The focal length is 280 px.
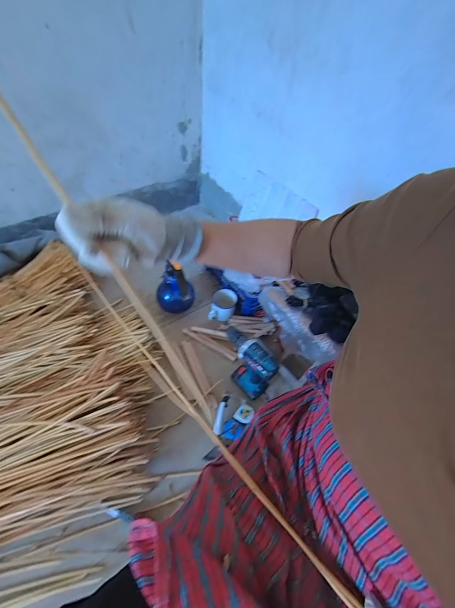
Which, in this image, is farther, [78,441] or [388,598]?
[78,441]

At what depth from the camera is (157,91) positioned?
102.3 centimetres

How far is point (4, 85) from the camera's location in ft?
2.599

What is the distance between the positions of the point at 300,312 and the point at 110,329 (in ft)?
1.864

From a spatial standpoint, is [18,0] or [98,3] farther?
[98,3]

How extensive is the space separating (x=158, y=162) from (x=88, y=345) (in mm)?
853

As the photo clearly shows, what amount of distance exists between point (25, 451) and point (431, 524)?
0.761 m

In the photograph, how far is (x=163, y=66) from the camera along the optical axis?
0.970 metres

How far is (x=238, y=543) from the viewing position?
32.3 centimetres

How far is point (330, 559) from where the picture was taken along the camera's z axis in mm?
331

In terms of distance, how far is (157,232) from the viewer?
0.311m

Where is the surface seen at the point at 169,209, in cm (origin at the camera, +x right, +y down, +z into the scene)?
(-28.9, -47.2, 137.9)

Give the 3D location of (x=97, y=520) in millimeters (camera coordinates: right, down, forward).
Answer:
(-317, 525, 668)

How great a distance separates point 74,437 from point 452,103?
105.3cm

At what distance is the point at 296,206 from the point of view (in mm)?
970

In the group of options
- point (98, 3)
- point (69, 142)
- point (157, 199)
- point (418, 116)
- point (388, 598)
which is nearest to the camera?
point (388, 598)

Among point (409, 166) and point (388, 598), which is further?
point (409, 166)

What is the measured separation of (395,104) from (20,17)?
992 mm

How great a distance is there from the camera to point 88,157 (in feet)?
3.371

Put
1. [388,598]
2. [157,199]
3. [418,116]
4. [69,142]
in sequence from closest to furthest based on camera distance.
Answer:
[388,598], [418,116], [69,142], [157,199]

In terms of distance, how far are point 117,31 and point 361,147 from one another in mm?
840

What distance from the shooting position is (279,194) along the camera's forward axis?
3.288 ft

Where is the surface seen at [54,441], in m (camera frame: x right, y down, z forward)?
(-0.400, 0.316, 0.634)
